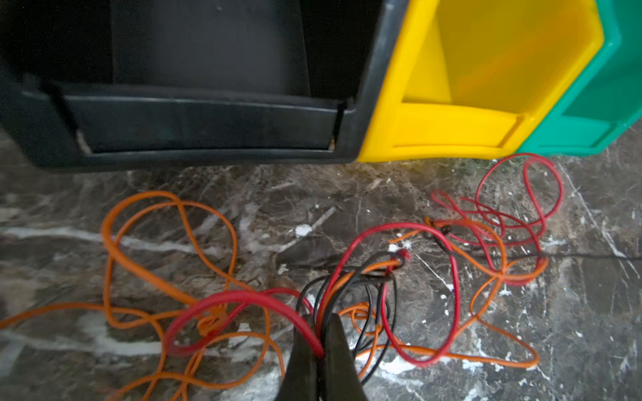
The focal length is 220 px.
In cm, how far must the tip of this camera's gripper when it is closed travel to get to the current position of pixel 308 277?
3.6

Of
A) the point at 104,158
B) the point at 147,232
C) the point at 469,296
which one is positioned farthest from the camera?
the point at 469,296

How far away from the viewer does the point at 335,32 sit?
11.0 cm

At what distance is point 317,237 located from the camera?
13.3 cm

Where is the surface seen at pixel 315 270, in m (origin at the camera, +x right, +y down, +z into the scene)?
(-0.002, 0.038, 0.131)

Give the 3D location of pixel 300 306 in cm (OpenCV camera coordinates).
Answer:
(-1.0, 5.3, 12.0)

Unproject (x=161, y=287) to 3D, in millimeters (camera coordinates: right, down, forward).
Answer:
(-74, 38, 105)

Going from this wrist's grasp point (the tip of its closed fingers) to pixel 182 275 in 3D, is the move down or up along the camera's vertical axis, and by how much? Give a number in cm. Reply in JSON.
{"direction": "up", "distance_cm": 1.7}

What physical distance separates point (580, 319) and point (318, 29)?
1.071ft

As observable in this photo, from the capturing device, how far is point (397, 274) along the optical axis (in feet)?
0.49

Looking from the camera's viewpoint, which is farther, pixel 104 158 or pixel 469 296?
pixel 469 296

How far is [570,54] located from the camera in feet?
0.39

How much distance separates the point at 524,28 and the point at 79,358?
0.28 meters

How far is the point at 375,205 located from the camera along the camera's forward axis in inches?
5.88

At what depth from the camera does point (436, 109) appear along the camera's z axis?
0.11 meters

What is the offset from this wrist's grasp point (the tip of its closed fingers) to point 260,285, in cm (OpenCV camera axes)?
(-3.0, -0.8, 2.6)

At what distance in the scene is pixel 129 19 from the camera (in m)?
0.11

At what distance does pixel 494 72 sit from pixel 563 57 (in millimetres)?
35

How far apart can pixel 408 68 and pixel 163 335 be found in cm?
15.1

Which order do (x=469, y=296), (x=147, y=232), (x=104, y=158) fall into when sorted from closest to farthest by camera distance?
1. (x=104, y=158)
2. (x=147, y=232)
3. (x=469, y=296)

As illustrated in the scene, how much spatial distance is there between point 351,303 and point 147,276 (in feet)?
0.35

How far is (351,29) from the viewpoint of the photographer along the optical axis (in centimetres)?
9.4

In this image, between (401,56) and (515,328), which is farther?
(515,328)

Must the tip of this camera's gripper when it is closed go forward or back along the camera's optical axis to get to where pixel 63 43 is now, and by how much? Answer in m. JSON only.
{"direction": "back", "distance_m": 0.023}

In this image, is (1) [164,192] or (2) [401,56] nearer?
(2) [401,56]

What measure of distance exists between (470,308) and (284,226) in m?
0.15

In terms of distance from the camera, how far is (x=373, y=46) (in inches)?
3.17
